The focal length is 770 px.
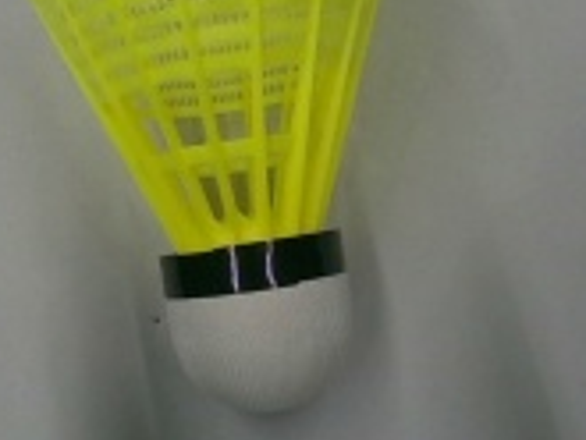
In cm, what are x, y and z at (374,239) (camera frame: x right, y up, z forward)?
(1.3, -0.3, 12.9)

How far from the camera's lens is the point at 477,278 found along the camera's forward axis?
0.128 m

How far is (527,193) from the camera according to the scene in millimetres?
131

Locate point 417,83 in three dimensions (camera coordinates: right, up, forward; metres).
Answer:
(0.021, 0.024, 0.137)

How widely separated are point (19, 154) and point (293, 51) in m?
0.057

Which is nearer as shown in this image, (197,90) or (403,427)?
(197,90)

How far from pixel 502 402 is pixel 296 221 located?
1.72 inches

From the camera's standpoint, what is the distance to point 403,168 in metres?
0.133

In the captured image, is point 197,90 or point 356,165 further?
point 356,165

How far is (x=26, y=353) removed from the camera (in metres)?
0.124

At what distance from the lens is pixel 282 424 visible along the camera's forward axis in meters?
0.121

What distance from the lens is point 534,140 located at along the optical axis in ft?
0.439

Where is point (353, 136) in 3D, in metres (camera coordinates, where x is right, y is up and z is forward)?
(0.010, 0.014, 0.134)

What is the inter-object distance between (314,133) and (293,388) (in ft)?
0.121

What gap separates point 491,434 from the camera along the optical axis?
0.399 ft

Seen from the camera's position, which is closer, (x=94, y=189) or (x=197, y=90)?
(x=197, y=90)

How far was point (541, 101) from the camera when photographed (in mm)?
136

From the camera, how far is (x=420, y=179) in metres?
0.132

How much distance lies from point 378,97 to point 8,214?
67 mm

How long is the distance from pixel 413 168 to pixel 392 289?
2.1cm
